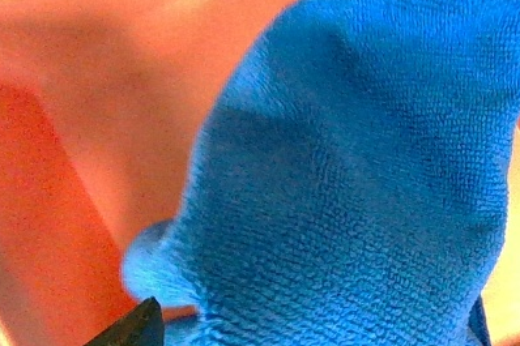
**fingers to the salmon-pink bin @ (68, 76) how far
Round it.**
11 inches

**remaining TCP advance to the bright blue towel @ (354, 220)? Round it.**
2 inches

